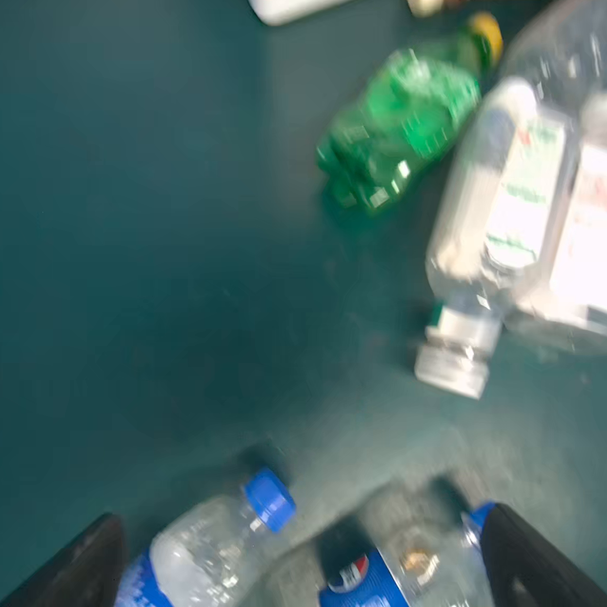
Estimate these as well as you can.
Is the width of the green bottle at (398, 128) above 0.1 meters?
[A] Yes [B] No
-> B
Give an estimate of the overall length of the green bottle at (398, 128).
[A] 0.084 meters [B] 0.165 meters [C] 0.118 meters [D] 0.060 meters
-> B
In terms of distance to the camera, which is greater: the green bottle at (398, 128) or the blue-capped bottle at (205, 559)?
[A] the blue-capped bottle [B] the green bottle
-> B
